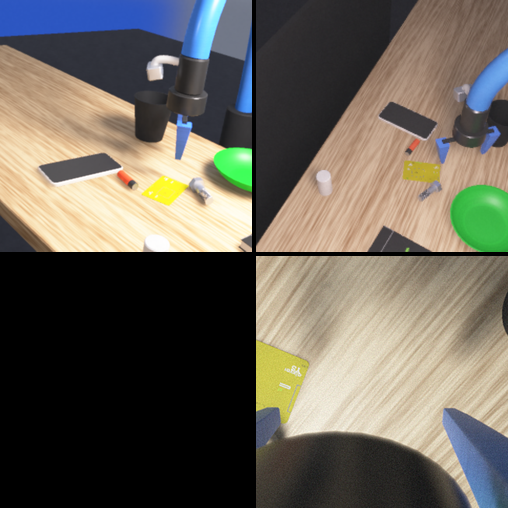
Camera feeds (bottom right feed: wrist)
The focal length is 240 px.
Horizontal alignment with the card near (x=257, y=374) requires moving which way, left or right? left
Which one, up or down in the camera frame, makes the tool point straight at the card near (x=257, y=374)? up
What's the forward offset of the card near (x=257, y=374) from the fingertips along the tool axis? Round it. roughly 4 cm
